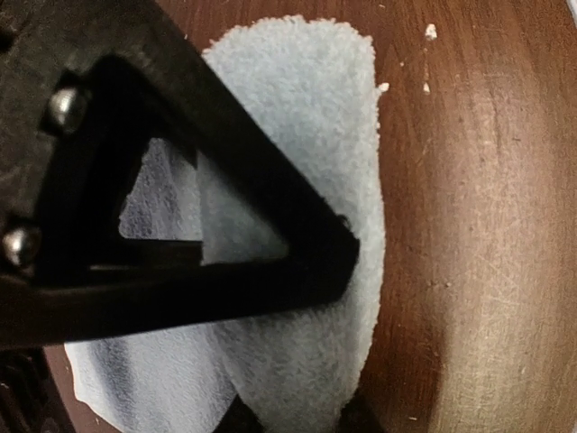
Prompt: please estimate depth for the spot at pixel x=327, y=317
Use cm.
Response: 9.7 cm

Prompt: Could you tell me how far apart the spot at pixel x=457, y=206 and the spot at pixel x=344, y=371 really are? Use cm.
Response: 6.7 cm

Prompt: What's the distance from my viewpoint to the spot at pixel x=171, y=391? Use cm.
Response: 12.7 cm

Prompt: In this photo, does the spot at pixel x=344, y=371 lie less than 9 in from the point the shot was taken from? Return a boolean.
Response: true

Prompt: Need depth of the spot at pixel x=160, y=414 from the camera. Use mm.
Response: 132 mm

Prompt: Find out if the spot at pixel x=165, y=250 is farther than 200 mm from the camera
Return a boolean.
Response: false

